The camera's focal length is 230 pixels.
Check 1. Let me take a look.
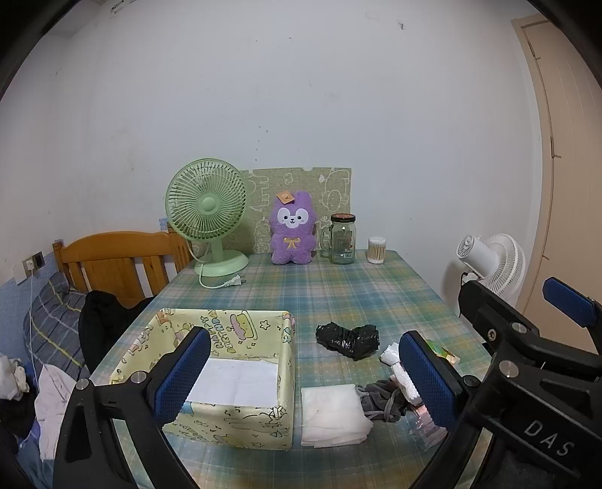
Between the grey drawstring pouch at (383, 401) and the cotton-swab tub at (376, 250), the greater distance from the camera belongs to the cotton-swab tub.
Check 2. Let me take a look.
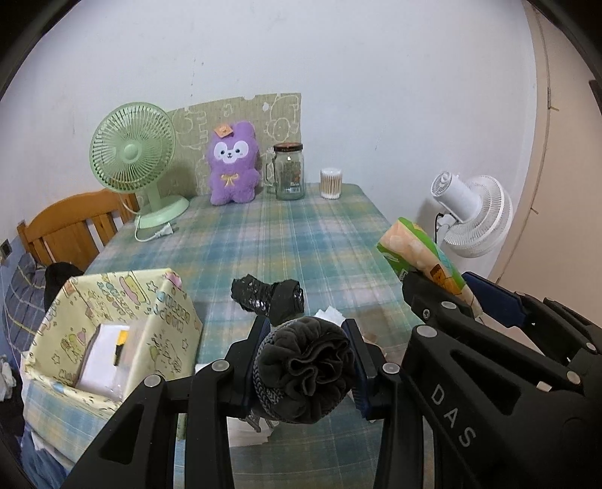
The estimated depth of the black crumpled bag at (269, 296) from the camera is 27.1 cm.
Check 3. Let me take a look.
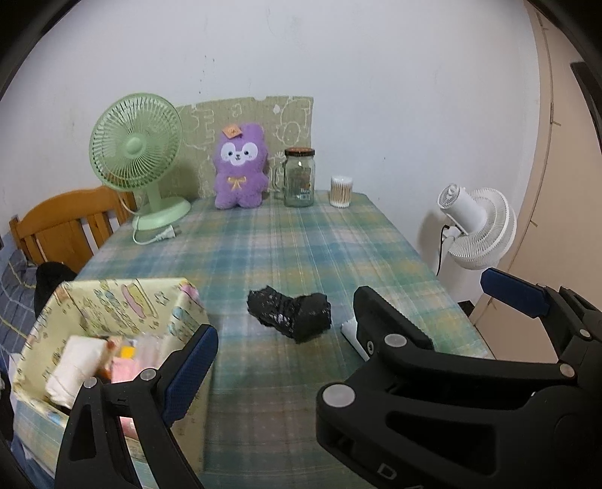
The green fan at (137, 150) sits 32.7 cm from the camera.
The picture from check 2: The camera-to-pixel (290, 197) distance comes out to 56.8 cm.
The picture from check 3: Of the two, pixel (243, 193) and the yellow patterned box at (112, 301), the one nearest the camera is the yellow patterned box at (112, 301).
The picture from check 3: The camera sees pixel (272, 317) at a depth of 25.5 cm.
